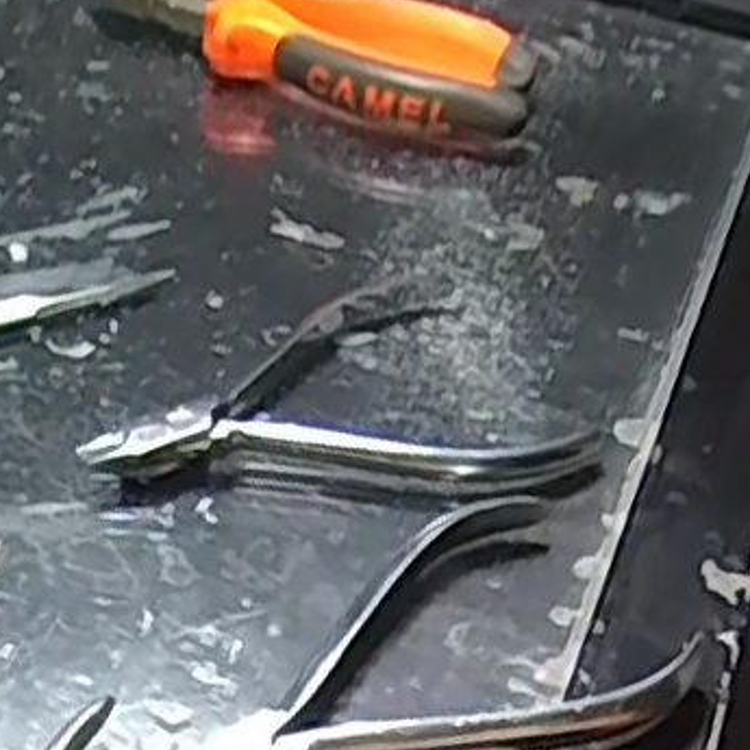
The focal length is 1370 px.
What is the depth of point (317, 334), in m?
0.335
